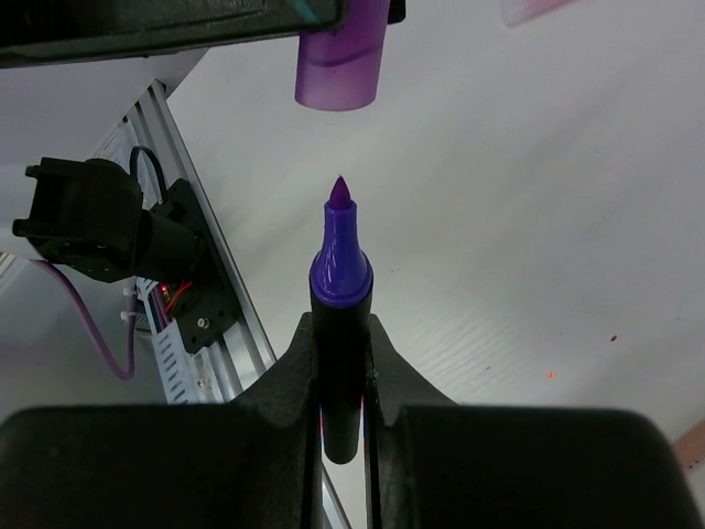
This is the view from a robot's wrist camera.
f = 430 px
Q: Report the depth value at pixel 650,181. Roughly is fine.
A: 248 mm
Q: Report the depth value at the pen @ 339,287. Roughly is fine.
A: 106 mm
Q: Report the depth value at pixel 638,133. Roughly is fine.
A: 258 mm
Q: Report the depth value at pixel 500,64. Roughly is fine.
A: 320 mm
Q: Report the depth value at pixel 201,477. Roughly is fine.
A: 31 mm
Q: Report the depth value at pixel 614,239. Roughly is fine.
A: 250 mm
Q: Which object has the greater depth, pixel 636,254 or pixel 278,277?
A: Pixel 278,277
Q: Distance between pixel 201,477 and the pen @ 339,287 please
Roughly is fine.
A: 76 mm
